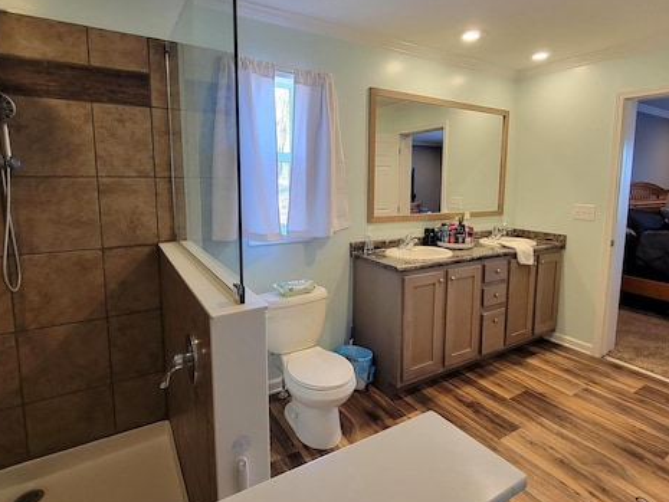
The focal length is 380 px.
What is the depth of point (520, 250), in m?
2.877
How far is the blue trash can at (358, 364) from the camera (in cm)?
253.9
